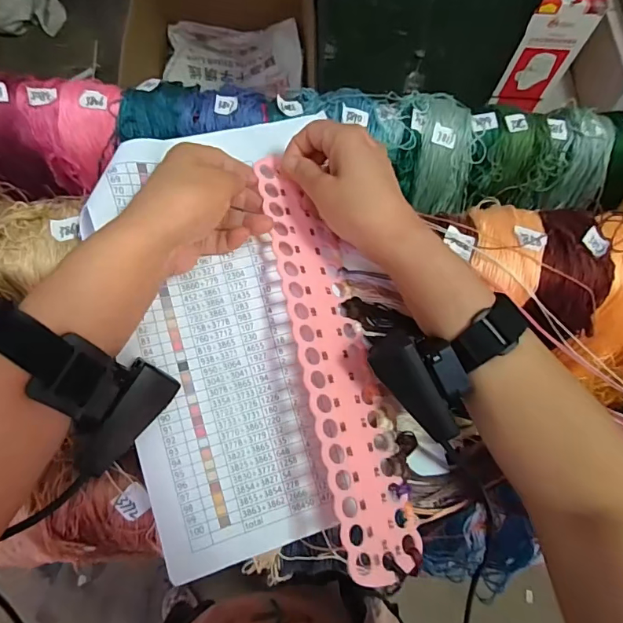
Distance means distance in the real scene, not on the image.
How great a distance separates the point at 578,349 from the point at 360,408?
0.199 meters

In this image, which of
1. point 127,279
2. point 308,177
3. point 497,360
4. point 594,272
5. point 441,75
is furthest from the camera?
point 441,75

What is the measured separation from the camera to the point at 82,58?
179.7 cm

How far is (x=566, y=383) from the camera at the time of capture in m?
0.264

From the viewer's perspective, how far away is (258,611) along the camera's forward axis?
1.400ft

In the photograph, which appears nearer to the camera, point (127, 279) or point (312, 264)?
point (127, 279)

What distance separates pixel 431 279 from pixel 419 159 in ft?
0.888

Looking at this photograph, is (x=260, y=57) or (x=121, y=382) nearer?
(x=121, y=382)

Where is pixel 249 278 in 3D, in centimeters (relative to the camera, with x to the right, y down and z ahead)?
(-4.6, -2.3, 33.1)

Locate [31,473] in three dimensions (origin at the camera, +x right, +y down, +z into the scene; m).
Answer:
(-0.137, 0.080, 0.214)

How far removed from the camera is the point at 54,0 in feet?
5.660

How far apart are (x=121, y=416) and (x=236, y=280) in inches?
4.87

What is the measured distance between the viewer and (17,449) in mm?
204

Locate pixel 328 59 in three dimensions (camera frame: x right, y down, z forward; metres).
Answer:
(0.033, -0.507, 0.946)

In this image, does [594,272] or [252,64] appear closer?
[594,272]

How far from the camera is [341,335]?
316 mm

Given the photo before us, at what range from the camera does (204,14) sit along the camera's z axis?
4.530 feet

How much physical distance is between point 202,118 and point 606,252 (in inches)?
15.01

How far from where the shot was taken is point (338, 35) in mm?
894

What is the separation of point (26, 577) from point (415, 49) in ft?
4.951

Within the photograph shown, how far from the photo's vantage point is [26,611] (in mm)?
1068

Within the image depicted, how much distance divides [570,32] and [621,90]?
312mm

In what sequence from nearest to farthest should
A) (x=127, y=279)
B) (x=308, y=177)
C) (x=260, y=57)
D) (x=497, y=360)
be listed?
1. (x=127, y=279)
2. (x=497, y=360)
3. (x=308, y=177)
4. (x=260, y=57)
